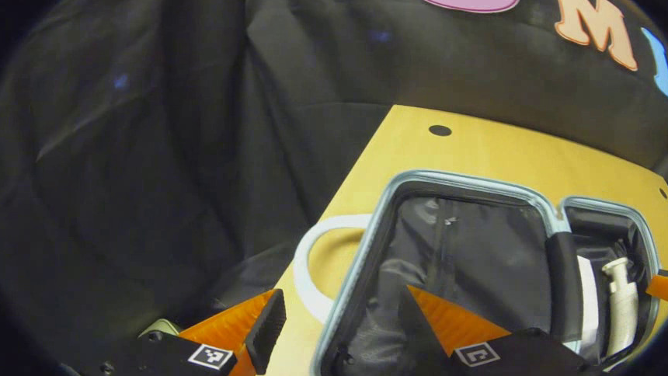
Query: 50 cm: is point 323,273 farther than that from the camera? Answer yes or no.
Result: No.
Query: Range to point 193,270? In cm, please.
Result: Maybe 62.2 cm.
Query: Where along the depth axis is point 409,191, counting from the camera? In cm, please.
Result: Looks like 31.2 cm.
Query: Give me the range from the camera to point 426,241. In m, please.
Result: 0.259 m or so.
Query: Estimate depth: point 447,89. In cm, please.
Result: 54.7 cm.
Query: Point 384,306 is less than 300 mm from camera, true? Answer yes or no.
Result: Yes.
